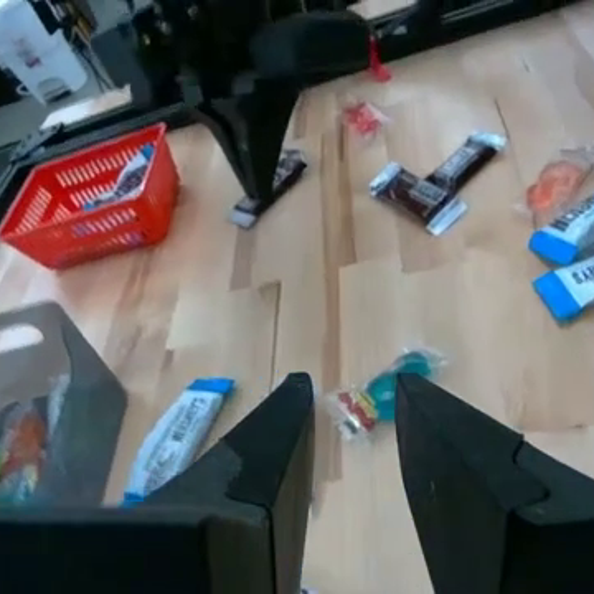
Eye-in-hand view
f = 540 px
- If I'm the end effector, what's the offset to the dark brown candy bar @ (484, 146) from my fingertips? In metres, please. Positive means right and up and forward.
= +0.121, +0.029, +0.318
